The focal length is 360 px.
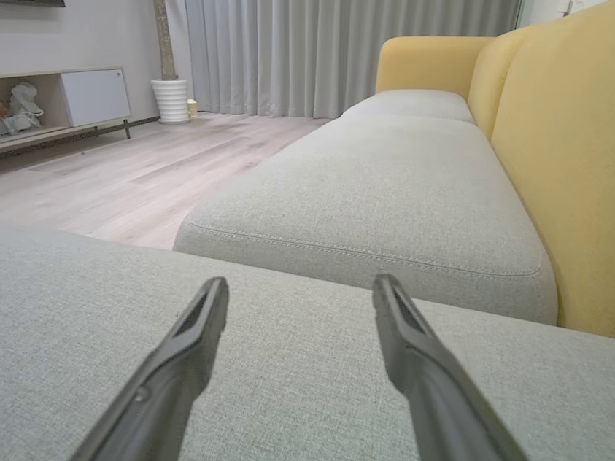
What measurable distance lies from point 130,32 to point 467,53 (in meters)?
2.567

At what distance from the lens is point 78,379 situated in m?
0.208

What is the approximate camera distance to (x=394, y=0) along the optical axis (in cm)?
314.0

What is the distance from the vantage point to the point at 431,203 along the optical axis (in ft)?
1.814

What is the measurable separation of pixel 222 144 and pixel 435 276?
234.7 cm

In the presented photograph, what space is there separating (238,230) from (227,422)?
35.9 centimetres

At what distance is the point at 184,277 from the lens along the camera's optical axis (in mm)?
339

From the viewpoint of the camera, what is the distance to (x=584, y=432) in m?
0.187

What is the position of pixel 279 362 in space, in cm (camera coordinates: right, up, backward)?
(-1.8, -8.6, -22.8)

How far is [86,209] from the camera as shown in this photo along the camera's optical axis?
144.5 centimetres

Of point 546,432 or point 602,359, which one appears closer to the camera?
point 546,432

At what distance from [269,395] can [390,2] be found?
3640mm

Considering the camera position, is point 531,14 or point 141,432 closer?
point 141,432

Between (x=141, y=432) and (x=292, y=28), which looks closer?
(x=141, y=432)

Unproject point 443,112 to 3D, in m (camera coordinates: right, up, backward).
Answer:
(0.564, 0.486, -1.543)

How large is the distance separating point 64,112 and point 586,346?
8.958 ft

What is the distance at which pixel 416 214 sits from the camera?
0.518 m

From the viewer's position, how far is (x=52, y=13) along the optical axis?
234.2 cm

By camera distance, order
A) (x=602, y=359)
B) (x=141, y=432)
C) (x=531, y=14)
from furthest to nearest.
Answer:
(x=531, y=14) → (x=602, y=359) → (x=141, y=432)

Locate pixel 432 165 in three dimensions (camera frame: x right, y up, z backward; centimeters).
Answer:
(24.8, 12.8, -73.2)

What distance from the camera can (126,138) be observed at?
106.90 inches

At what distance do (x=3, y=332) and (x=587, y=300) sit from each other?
57.7 cm

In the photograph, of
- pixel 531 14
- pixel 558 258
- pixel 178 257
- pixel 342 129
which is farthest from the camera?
pixel 531 14
